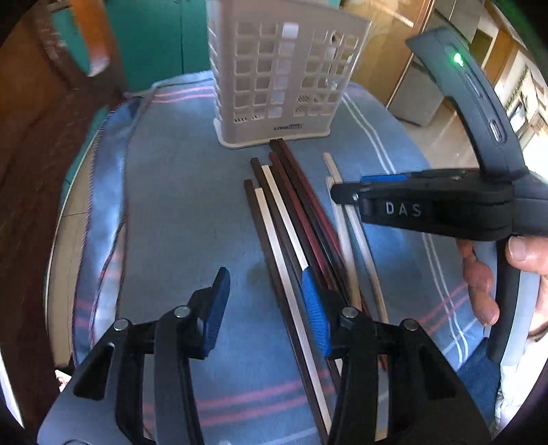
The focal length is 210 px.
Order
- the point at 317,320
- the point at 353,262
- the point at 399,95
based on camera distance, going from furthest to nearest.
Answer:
the point at 399,95 > the point at 353,262 > the point at 317,320

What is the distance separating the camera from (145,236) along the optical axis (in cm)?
15.0

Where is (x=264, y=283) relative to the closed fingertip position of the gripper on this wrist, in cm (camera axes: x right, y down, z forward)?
(0.0, 1.2, 2.2)

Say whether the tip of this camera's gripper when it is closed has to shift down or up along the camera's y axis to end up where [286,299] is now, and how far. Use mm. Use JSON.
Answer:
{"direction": "down", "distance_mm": 23}

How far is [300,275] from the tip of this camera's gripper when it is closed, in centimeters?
3.9

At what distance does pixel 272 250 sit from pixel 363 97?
33.0 centimetres

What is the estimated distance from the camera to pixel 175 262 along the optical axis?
146 millimetres

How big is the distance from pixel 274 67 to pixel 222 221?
0.150 metres

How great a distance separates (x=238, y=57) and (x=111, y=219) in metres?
0.184

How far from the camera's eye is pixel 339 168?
221 millimetres

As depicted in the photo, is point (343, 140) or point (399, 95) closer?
point (343, 140)

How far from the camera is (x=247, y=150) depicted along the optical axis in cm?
22.0

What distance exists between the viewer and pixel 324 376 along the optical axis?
0.391 feet

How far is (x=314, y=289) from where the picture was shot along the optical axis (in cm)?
9.7

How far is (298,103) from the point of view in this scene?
205mm

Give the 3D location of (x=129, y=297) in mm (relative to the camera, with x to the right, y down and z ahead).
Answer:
(-101, 56, 126)

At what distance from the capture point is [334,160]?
22.7 cm

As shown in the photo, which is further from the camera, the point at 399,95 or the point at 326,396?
the point at 399,95

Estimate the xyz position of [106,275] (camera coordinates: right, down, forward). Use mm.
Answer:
(-127, 43, 130)

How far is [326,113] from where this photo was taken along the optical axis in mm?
228

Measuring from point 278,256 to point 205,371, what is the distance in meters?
0.104

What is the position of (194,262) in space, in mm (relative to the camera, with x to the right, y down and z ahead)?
(-53, 31, 149)

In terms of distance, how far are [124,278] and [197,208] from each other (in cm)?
8.5

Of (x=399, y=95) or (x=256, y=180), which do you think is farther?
(x=399, y=95)

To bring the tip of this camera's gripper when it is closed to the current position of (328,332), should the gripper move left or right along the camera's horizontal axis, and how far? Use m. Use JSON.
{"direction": "right", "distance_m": 0.024}

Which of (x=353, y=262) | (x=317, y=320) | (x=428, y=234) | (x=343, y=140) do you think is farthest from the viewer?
(x=343, y=140)

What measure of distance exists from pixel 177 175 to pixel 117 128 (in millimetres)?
126
